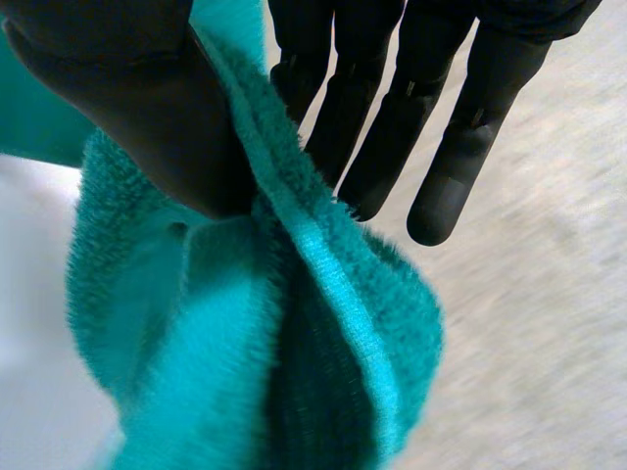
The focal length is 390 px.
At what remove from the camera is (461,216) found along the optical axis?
55.3 cm

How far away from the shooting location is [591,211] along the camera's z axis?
530mm

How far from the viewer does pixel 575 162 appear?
54.0cm

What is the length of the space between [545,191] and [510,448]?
353 millimetres

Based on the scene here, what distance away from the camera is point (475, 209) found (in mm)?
552

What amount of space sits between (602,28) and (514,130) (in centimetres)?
19.0

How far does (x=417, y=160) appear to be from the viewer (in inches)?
22.65

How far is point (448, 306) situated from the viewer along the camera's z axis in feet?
1.774

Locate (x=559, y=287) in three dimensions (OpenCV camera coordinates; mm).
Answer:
(342, 76, 524)

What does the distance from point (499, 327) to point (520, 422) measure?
4.94 inches

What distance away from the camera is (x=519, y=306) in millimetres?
528

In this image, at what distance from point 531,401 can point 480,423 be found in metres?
0.073

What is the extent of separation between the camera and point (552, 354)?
1.685 feet

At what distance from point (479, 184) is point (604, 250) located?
0.186 metres

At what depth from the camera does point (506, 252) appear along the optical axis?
1.769 feet

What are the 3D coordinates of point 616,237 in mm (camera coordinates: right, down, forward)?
(418, 8, 521)

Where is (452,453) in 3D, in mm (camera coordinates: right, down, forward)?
(191, 299, 515)

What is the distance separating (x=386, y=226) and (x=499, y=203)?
16.2cm
